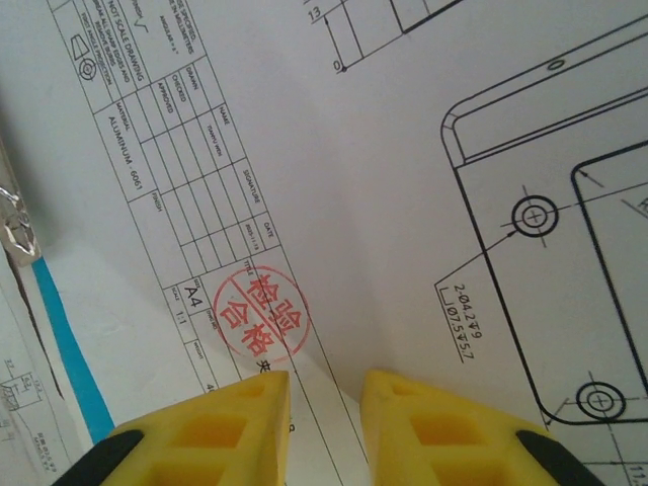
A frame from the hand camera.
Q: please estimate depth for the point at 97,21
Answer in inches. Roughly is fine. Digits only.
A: 4
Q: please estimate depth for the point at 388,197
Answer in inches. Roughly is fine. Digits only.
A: 3
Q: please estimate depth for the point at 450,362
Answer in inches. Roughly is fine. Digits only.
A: 3
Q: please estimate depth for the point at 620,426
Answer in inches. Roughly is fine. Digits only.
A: 3
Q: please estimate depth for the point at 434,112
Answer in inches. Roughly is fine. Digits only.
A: 3
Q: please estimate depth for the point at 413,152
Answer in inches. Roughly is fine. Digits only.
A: 3
